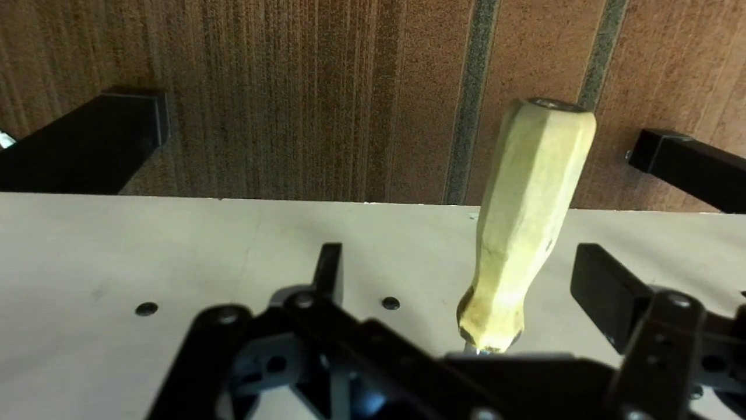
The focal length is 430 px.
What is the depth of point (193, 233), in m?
0.372
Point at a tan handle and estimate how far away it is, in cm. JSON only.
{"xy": [548, 129], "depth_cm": 16.3}
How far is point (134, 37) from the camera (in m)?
0.868
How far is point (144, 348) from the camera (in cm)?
25.5
